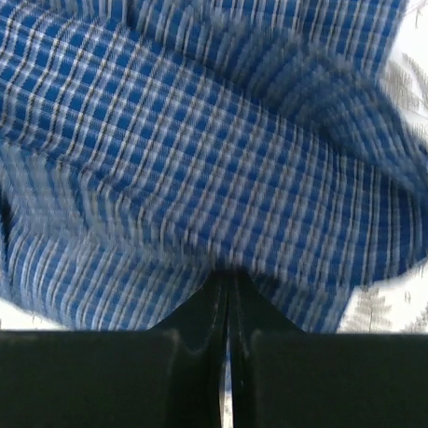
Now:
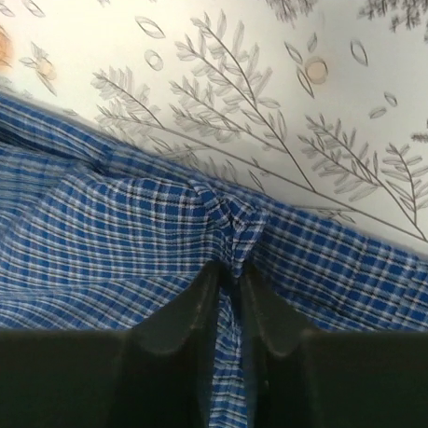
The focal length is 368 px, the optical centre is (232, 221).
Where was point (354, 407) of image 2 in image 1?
on the gripper
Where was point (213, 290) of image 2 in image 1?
moved
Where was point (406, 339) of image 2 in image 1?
on the gripper
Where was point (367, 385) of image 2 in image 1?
on the gripper
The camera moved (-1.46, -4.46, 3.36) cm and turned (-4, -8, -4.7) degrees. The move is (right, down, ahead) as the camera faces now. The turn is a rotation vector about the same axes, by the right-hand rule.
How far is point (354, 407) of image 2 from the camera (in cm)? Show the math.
Match in image 1: it moves with the camera, so can't triangulate
Depth by eye: about 3.7 cm
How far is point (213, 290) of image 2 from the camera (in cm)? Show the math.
Match in image 1: it moved, so can't triangulate
Depth by eye: about 12.3 cm
